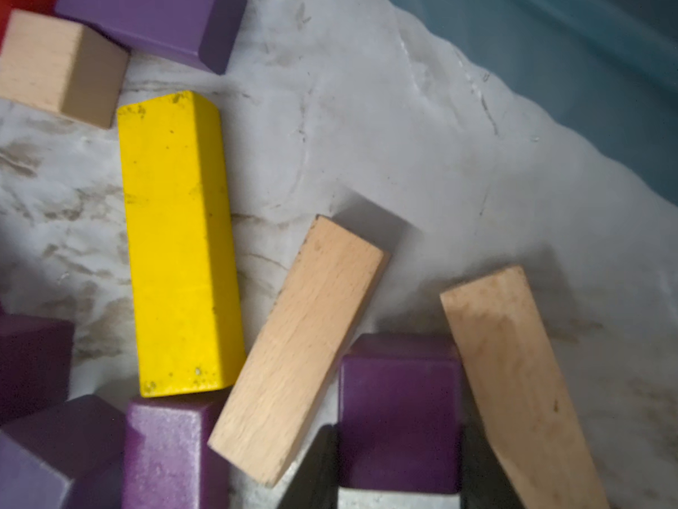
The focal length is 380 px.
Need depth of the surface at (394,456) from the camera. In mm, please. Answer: 91 mm.
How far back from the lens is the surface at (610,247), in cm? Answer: 10.5 cm.
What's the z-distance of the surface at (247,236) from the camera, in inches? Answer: 5.5 in.
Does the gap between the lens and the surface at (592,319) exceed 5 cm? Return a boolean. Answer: True
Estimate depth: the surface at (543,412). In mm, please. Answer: 99 mm.
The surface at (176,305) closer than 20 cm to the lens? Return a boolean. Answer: True
